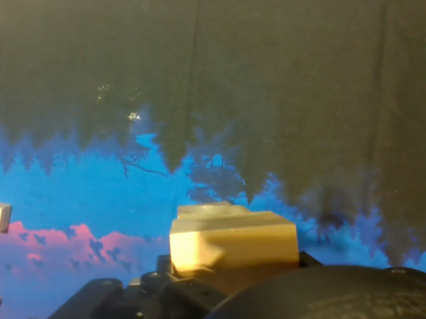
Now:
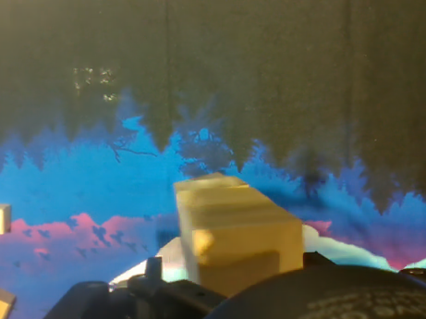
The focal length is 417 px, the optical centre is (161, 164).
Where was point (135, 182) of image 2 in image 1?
[140, 200]
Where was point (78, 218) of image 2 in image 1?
[77, 229]
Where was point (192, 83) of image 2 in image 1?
[212, 107]
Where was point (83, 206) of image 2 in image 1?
[84, 217]
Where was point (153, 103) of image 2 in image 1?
[170, 122]
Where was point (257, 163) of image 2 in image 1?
[269, 197]
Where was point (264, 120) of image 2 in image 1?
[281, 155]
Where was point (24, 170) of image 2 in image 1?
[30, 172]
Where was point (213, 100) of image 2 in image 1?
[231, 127]
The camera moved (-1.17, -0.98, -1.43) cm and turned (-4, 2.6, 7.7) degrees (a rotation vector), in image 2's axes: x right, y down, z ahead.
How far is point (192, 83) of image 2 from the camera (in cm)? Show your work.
Same point in image 1: (212, 107)
Lens distortion: small
Without the rotation = (212, 107) rotated by (4, -2.6, -7.7) degrees = (183, 72)
Shift in y = 72 − 83 = -11 px
Pixels from centre = 72 − 164 = -92 px
Depth = (focal length × move down − pixels from centre × move ahead) / shift = (417 × (-0.98) − (-92) × (-1.43)) / (-11) = (-408.66 − 131.56) / (-11) = -540.22 / (-11) = 49.1 cm
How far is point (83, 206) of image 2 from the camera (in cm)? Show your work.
Same point in image 1: (84, 217)
Lens distortion: small
Without the rotation = (84, 217) rotated by (4, -2.6, -7.7) degrees = (71, 199)
Shift in x = 71 − 83 = -12 px
Pixels from centre = 71 − 161 = -90 px
Depth = (focal length × move right − pixels from centre × move ahead) / shift = (417 × (-1.17) − (-90) × (-1.43)) / (-12) = (-487.89 − 128.7) / (-12) = -616.59 / (-12) = 51.4 cm
